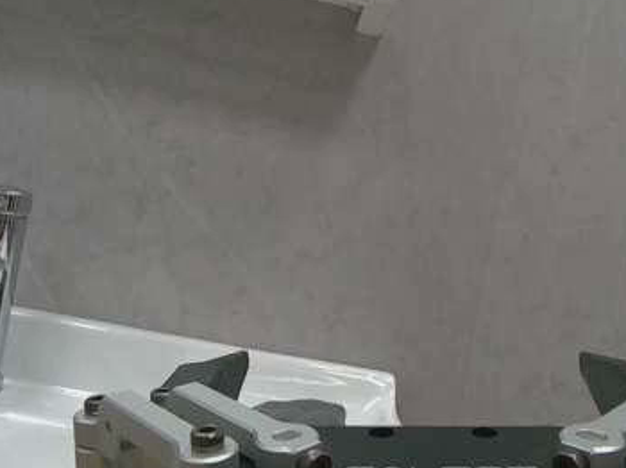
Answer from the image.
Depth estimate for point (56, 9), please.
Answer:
About 29.6 in.
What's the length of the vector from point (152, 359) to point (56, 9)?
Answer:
About 15.0 in.
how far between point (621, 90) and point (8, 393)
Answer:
About 28.3 in.
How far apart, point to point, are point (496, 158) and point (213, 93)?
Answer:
About 12.5 in.
